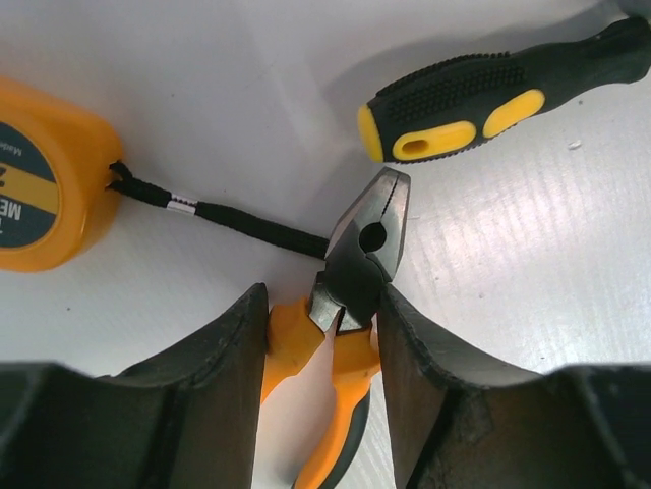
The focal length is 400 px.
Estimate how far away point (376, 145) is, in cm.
11.1
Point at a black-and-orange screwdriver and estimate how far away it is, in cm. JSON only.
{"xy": [458, 102], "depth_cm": 10.5}
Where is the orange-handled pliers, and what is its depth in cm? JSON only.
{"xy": [367, 239], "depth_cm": 12.8}
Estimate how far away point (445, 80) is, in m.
0.105
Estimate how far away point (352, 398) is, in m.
0.146
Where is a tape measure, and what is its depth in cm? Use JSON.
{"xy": [57, 148], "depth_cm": 11.2}
